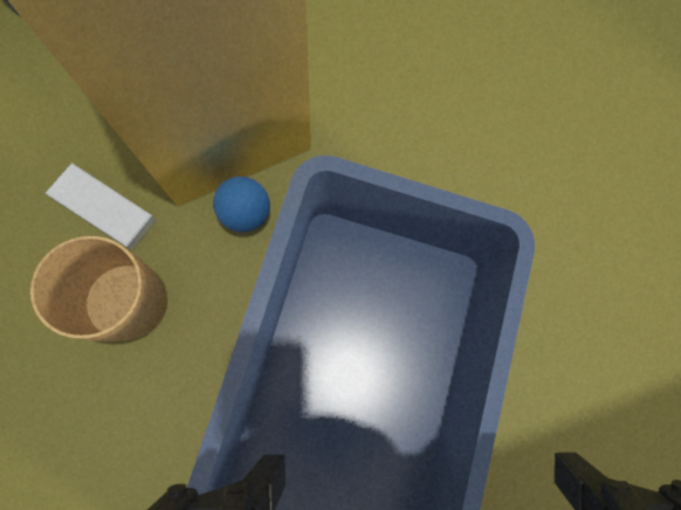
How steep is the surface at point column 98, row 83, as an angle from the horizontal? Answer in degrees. Approx. 90 deg
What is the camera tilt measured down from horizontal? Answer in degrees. Approx. 76 deg
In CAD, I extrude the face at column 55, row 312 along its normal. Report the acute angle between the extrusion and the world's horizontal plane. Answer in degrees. Approx. 1 deg
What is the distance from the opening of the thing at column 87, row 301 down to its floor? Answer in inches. Approx. 2 inches
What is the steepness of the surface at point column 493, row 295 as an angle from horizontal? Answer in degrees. Approx. 90 deg
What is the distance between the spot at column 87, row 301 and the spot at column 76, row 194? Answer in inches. Approx. 2 inches
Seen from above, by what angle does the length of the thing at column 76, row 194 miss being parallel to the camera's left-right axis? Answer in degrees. Approx. 33 deg
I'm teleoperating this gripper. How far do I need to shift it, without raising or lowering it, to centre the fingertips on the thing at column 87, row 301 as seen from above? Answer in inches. Approx. 6 inches
